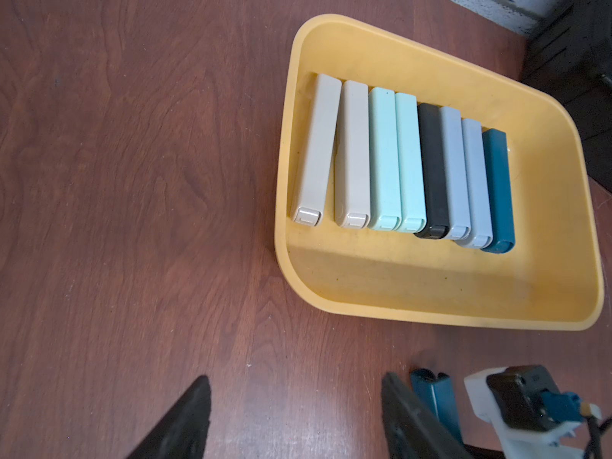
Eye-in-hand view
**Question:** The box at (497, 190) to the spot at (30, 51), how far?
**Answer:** 48 cm.

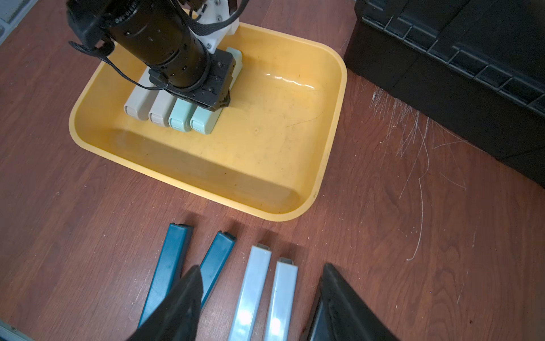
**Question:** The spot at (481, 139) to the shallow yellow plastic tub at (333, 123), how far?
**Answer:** 25 cm.

